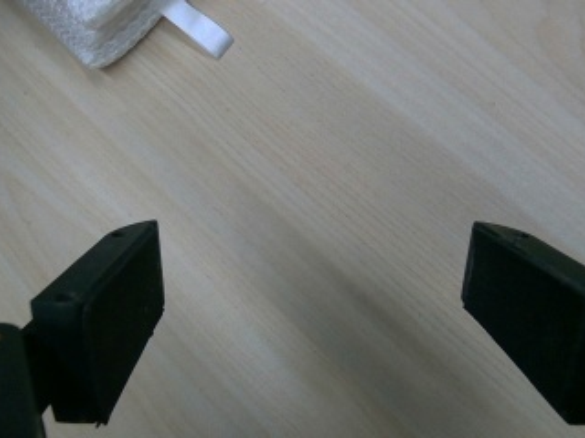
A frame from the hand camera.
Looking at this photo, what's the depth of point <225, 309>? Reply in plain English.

14.8 cm from the camera.

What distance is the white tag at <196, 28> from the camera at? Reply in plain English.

Depth: 16.0 cm.

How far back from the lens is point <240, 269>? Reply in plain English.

14.9 cm.

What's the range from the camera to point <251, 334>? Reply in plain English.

The depth is 14.6 cm.

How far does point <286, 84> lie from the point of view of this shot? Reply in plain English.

I'd estimate 15.3 cm.

